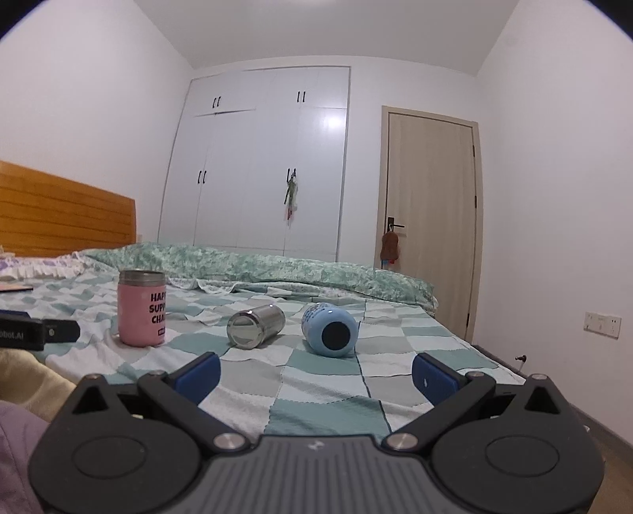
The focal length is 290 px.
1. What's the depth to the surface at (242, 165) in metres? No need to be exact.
2.4
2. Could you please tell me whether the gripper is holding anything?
No, the gripper's jaws are open and nothing is held between them.
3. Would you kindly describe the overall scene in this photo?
This is a bedroom with white walls, a built-in white wardrobe and a closed light wooden door. A bed with a patterned cover and a wooden headboard fills the middle of the view, with a few cylindrical containers resting on it. A dark gripper with blue pads on its jaws is visible along the bottom edge.
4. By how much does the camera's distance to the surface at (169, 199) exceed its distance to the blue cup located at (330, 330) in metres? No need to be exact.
2.0
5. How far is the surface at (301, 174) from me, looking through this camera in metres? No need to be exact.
2.3
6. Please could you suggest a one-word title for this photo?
Bedroom
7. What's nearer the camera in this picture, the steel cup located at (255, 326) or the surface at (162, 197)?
steel cup located at (255, 326)
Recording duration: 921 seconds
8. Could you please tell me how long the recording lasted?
The recording lasted 921 seconds.
